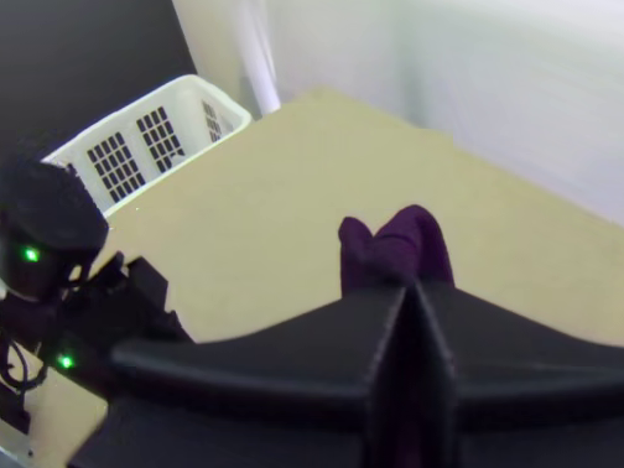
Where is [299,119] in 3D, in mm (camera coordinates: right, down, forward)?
(-24, -180, 663)

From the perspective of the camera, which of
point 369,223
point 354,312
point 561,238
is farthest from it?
point 369,223

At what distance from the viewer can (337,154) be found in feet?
1.87

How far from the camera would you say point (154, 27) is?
1349 mm

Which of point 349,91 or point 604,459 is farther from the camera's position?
point 349,91

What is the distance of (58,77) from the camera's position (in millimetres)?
1237

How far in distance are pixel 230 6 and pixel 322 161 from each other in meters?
0.68

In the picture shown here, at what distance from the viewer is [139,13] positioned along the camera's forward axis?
128.8 cm

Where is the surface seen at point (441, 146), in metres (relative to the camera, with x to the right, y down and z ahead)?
(0.165, -0.112, 0.521)

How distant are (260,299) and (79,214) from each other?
25.1 cm

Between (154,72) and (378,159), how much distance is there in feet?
4.05

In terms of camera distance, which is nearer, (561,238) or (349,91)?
(561,238)

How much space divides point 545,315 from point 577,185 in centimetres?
25.0

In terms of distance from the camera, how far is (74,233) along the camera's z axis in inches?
8.00

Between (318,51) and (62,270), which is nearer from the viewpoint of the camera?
(62,270)

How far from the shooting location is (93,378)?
9.27 inches

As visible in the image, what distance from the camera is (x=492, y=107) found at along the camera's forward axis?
531 mm

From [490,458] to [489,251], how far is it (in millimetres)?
389

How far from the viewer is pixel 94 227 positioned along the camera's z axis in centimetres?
21.4

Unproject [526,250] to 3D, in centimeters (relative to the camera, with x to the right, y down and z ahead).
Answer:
(20.6, 2.0, 37.7)

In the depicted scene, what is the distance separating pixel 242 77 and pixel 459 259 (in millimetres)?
986

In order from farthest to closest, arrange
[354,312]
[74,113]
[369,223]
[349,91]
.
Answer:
[74,113]
[349,91]
[369,223]
[354,312]

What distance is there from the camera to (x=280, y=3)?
0.80 meters
